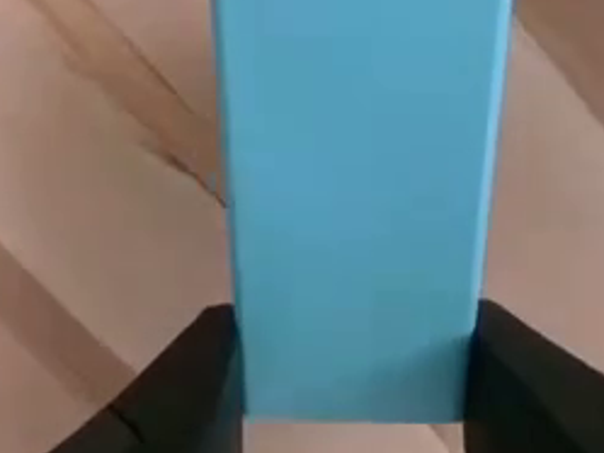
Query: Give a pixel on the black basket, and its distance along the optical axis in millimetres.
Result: I don't see a black basket.
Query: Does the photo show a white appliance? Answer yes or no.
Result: No.
Query: Find a light blue bar and give the pixel.
Result: (362, 163)
Query: Estimate the distance from the camera to the spot at pixel (187, 422). In millimetres, please.
Result: 73 mm.
